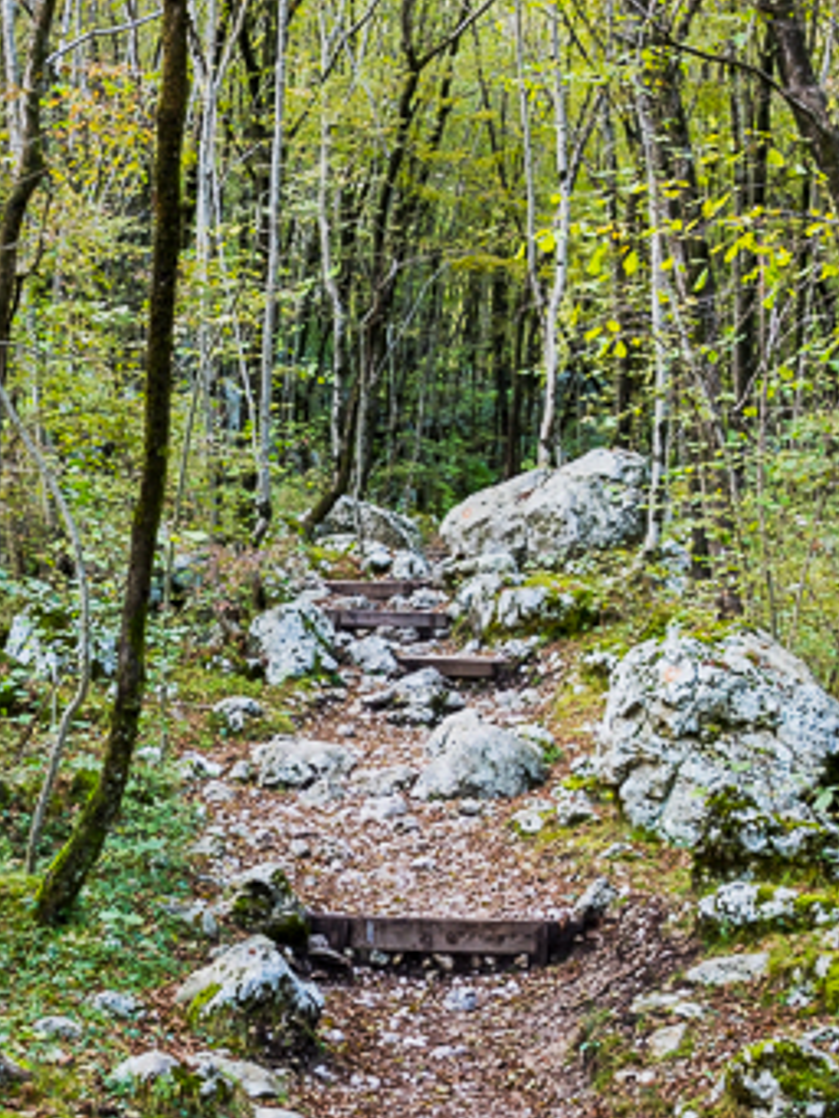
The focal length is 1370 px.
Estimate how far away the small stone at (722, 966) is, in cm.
558.2
